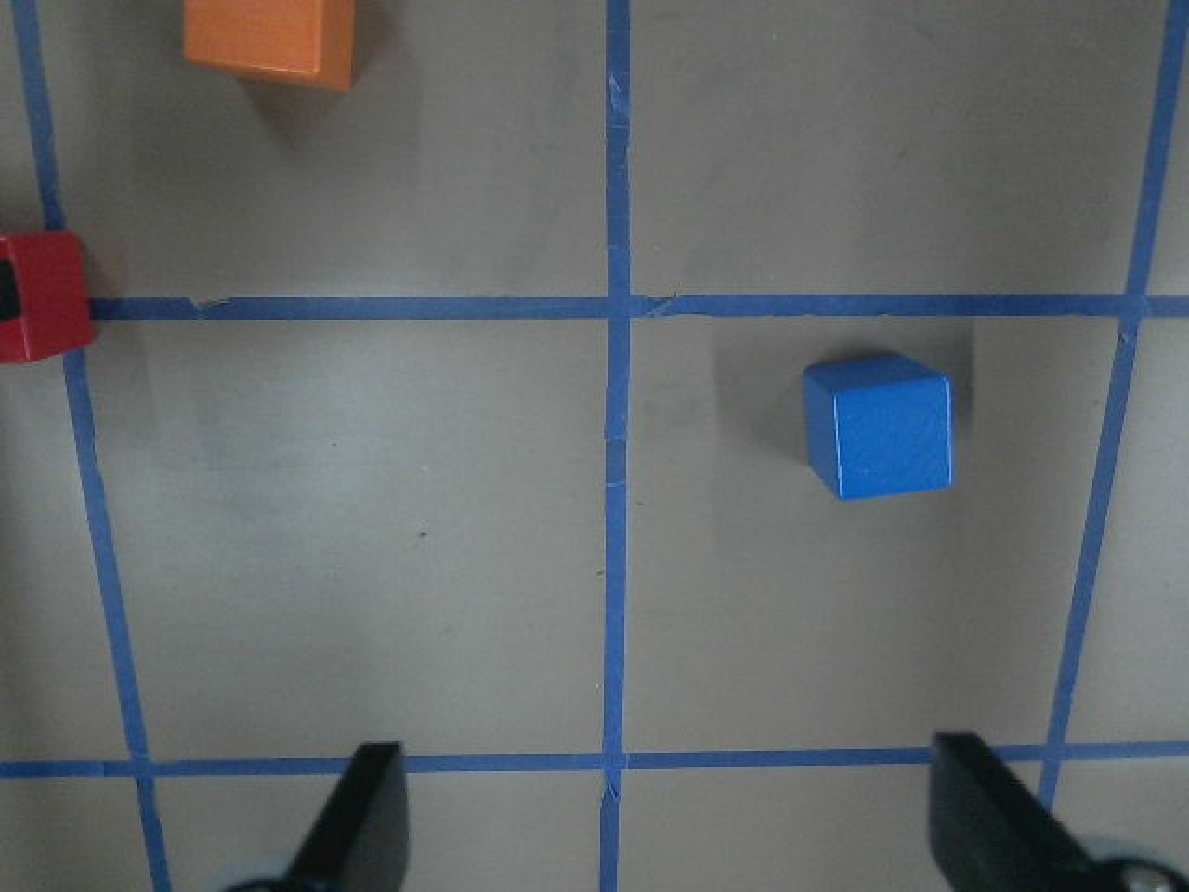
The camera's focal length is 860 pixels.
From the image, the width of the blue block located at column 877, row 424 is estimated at 7 cm.
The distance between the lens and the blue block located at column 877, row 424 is 36 cm.
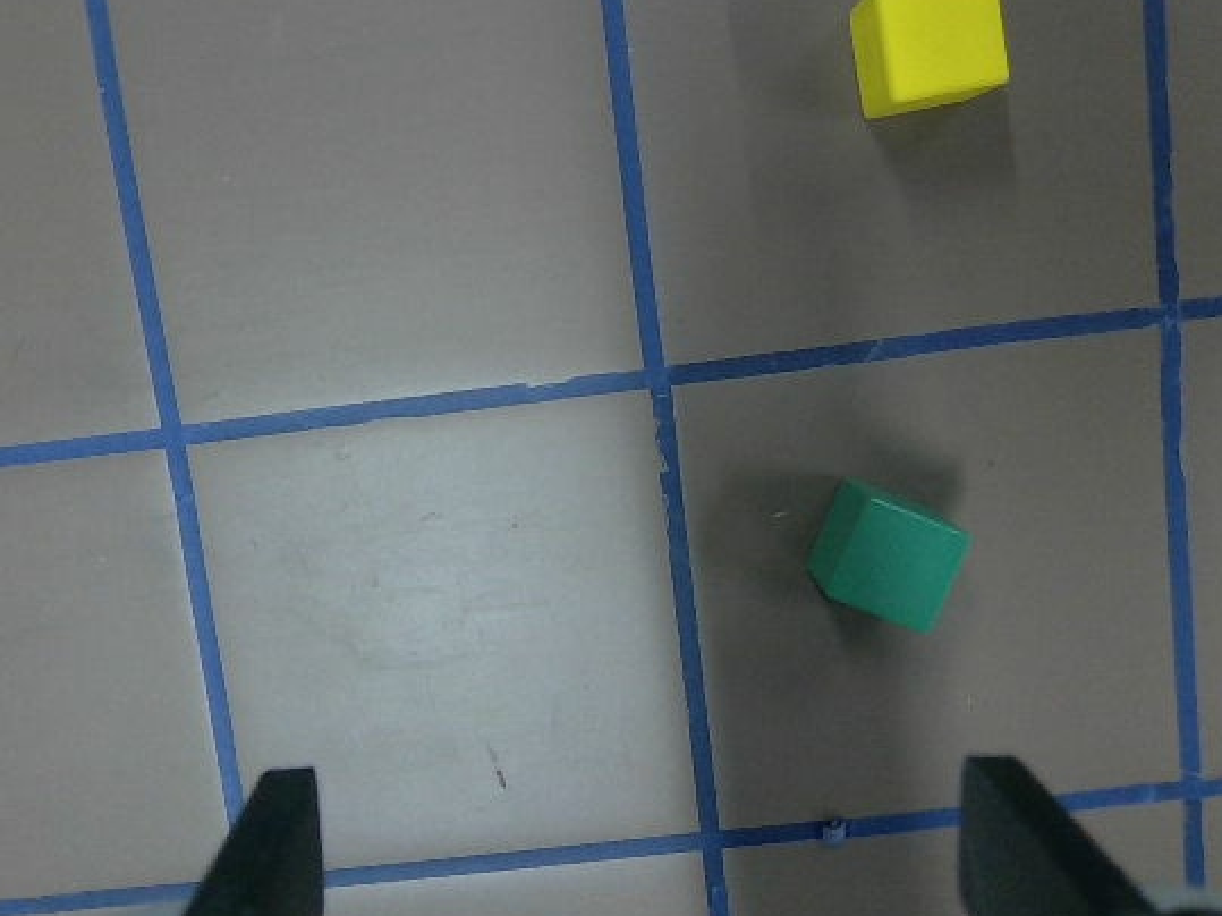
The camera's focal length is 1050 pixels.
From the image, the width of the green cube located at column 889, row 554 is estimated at 6 cm.
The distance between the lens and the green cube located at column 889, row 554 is 46 cm.
